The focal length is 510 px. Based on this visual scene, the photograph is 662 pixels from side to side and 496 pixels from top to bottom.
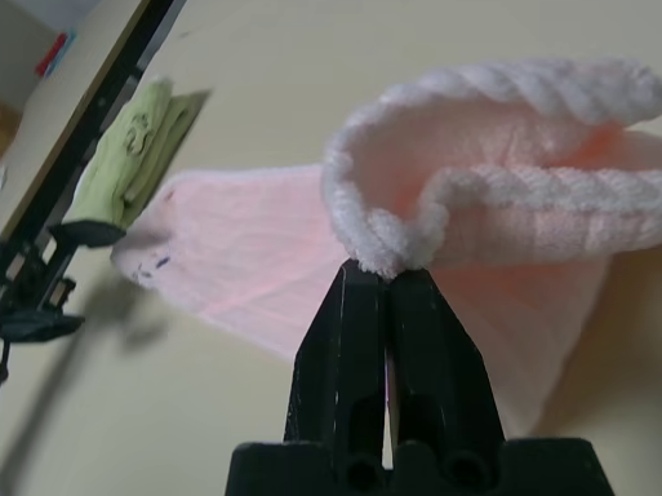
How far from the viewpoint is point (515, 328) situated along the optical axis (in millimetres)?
151

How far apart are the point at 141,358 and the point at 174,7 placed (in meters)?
1.239

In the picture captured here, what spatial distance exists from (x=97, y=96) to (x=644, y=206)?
4.180ft

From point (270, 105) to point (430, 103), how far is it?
0.340 meters

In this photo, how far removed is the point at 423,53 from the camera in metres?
0.324

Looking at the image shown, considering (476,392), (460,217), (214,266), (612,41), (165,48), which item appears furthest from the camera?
(165,48)

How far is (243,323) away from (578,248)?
0.735ft

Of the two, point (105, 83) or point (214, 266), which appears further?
point (105, 83)

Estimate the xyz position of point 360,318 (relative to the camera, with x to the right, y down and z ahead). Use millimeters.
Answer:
(5, 13, 94)

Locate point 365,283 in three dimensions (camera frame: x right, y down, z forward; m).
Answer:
(0.007, 0.007, 0.105)

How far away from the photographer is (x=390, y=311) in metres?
0.099

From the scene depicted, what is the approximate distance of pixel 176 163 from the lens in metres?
0.542

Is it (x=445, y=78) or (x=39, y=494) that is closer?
(x=445, y=78)

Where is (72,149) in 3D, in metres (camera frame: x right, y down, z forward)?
(-0.596, -0.228, 1.143)

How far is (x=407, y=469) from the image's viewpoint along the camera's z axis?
0.066m

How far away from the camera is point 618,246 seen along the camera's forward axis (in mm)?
124

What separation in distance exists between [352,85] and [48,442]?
0.383 metres

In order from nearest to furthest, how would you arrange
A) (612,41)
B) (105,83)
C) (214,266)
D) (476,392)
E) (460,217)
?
(476,392)
(460,217)
(612,41)
(214,266)
(105,83)

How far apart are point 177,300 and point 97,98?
98.4 centimetres

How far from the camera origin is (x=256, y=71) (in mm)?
508

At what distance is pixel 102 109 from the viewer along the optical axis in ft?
3.881

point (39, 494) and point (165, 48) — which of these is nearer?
point (39, 494)

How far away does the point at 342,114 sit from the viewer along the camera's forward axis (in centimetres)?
35.5
